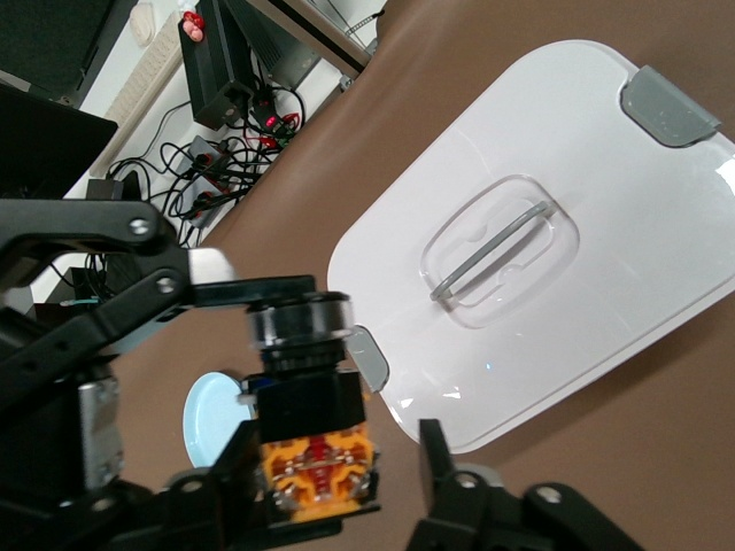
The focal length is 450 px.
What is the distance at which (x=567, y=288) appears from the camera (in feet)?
1.084

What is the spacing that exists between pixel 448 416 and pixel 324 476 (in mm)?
269

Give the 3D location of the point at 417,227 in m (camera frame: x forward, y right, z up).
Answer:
(0.406, 0.043, 0.045)

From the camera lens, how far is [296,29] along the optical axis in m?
0.520

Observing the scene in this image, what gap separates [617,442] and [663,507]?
0.212 feet

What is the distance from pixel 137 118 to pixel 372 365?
36.32 inches

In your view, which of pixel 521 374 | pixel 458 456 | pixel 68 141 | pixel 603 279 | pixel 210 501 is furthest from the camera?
pixel 68 141

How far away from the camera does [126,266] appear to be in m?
0.934

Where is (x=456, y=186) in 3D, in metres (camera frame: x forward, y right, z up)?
(0.388, 0.076, 0.079)

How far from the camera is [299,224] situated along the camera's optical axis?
0.697 m

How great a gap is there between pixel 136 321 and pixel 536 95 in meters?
0.341

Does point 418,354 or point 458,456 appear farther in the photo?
point 458,456

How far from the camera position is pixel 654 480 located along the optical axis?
0.416 metres

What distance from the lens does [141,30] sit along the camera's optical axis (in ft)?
3.411

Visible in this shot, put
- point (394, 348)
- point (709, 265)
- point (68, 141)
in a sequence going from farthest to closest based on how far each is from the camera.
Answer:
point (68, 141) → point (394, 348) → point (709, 265)

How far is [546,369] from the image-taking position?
13.15 inches

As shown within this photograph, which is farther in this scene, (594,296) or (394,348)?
(394,348)

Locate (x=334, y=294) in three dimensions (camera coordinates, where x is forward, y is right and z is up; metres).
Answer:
(0.131, -0.010, -0.005)

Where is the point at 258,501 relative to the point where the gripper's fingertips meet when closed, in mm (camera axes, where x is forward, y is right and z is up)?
(-23, -25, -12)

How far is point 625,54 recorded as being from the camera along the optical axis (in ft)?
1.510

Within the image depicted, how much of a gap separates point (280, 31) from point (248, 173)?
23.5 centimetres

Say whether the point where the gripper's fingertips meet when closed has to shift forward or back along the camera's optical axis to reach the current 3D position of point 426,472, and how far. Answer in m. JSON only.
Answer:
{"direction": "back", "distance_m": 0.030}

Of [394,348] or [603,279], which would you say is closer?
[603,279]

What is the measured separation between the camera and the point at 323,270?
2.173 feet

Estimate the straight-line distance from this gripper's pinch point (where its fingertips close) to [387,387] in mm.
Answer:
246

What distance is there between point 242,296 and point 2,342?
0.069 meters

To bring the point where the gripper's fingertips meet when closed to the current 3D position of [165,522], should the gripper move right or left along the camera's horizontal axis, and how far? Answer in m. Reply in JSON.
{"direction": "left", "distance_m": 0.033}
